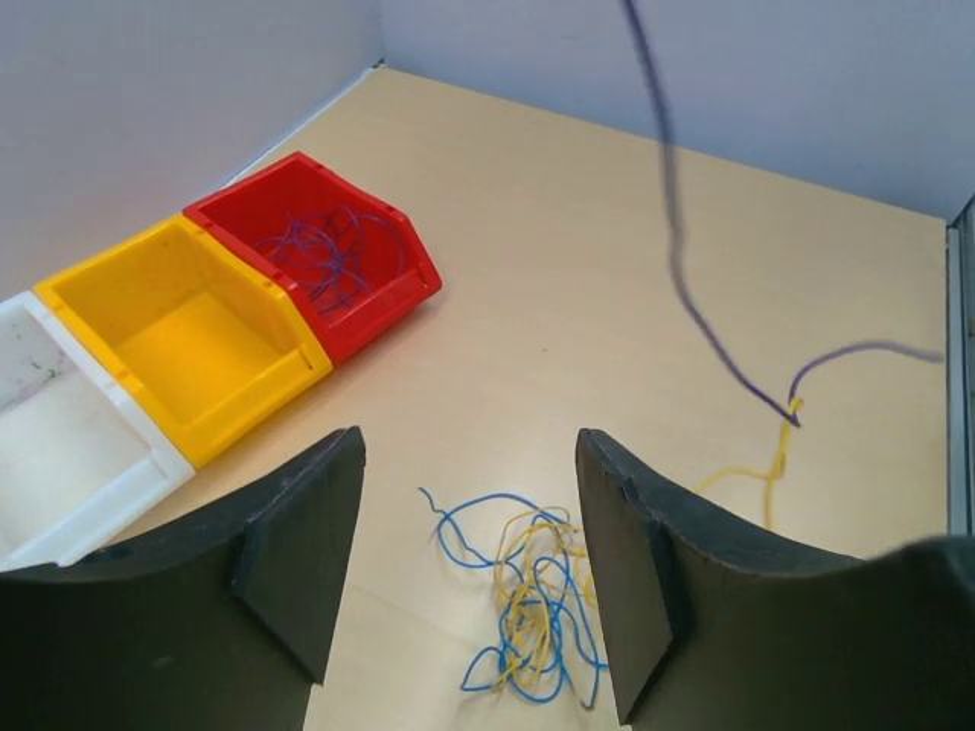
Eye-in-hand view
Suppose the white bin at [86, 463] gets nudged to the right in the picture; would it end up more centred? Yes.
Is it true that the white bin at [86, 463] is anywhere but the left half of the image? No.
